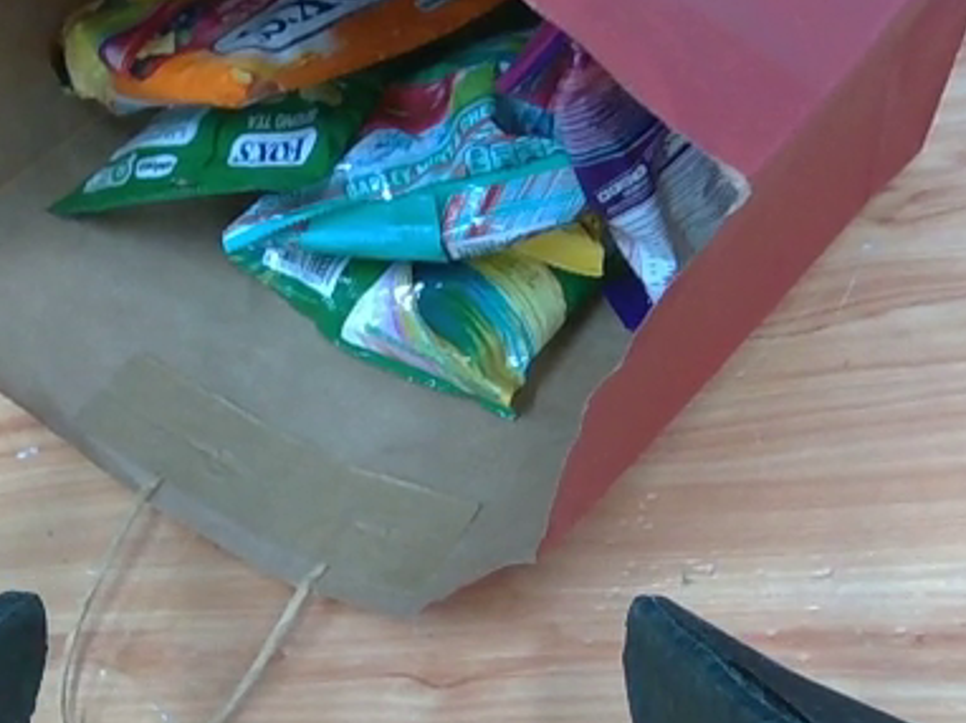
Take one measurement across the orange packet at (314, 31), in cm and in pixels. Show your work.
Physical size ~ 14.7 cm
Opposite edges: (64, 31), (453, 31)
Size in pixels = 453 - 64 = 389 px
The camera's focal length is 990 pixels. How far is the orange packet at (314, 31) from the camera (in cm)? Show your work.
Depth = focal length * physical size / size in pixels = 990 * 14.7 / 389 = 37.4 cm
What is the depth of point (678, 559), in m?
0.327
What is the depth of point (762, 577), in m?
0.319
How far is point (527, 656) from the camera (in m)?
0.324
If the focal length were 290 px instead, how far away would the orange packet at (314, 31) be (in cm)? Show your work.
Depth = focal length * physical size / size in pixels = 290 * 14.7 / 389 = 11.0 cm
